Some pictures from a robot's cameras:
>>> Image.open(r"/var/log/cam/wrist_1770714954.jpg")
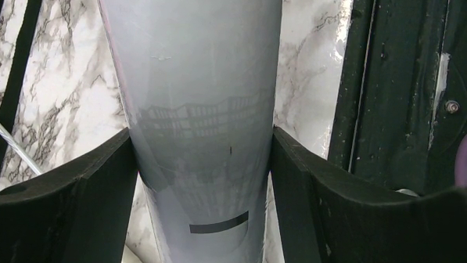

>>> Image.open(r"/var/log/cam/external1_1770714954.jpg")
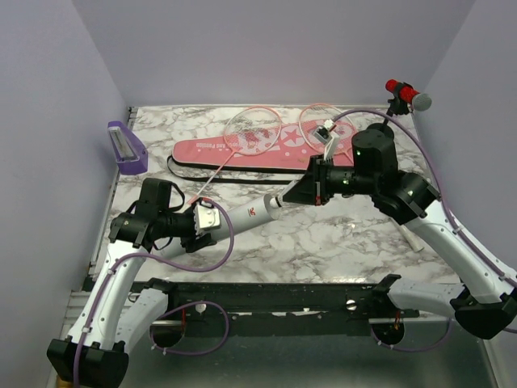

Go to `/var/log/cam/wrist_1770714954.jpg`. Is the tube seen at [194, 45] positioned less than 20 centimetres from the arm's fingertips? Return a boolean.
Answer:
true
